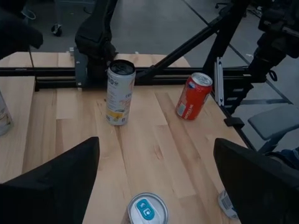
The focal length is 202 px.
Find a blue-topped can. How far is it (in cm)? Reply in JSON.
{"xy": [147, 210], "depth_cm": 24.7}
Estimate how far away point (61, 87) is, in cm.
56.7
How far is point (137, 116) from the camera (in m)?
0.543
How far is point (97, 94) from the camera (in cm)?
57.7
